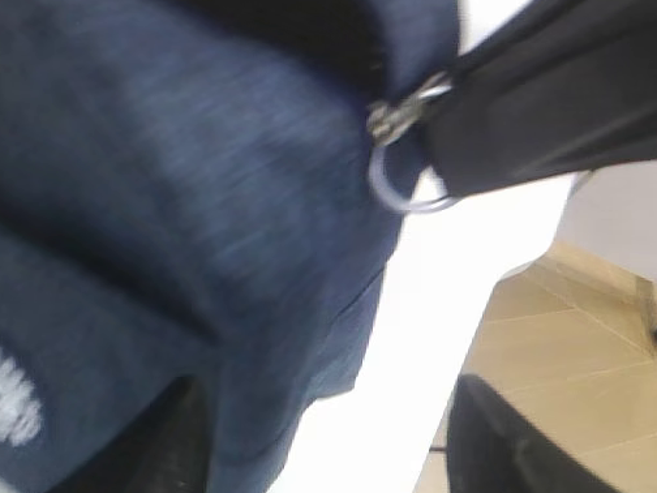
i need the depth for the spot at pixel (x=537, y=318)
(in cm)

approximately 129.6 centimeters

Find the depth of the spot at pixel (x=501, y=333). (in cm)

approximately 124.6 centimeters

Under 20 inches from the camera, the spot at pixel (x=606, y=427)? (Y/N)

N

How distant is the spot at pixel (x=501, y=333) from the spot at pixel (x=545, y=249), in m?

approximately 0.860 meters

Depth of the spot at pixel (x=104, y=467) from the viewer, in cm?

approximately 8.4 centimeters

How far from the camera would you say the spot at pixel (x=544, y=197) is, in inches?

approximately 17.7 inches

